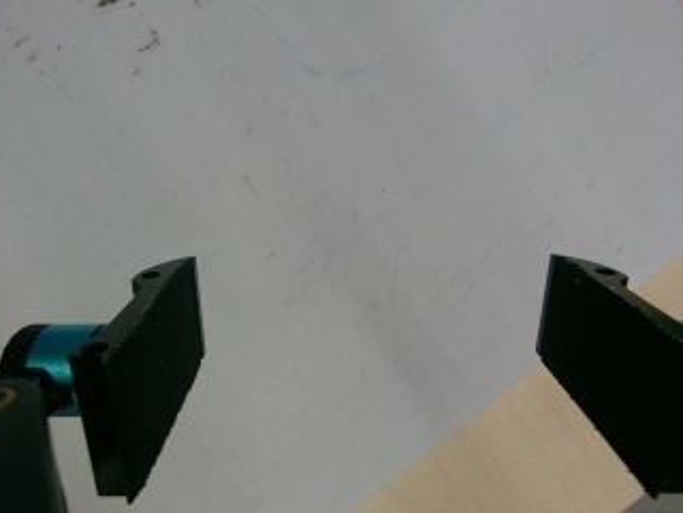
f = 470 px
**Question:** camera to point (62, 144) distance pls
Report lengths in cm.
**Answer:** The camera is 24.8 cm from point (62, 144).

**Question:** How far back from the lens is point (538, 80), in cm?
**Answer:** Close to 27.2 cm.

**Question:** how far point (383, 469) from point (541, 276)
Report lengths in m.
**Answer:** Just about 0.143 m.

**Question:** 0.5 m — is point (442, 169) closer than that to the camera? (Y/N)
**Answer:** Y

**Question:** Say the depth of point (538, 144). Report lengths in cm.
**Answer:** I'd estimate 27.3 cm.

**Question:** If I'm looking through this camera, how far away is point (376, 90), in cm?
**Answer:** It's 26.3 cm away.

